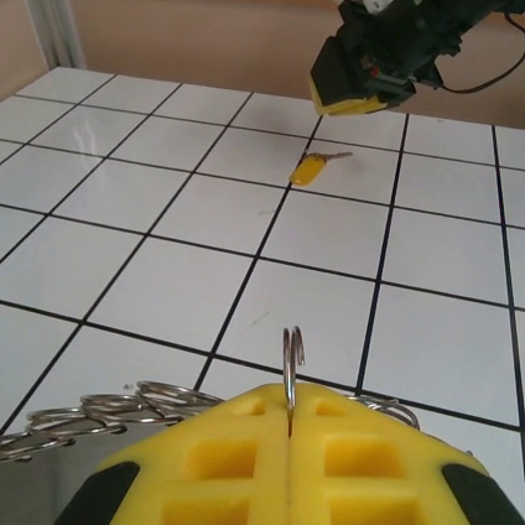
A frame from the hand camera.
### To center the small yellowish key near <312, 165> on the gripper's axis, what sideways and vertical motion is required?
Right: 2.6cm, then down: 9.2cm

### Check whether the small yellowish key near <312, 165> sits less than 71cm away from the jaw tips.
Yes

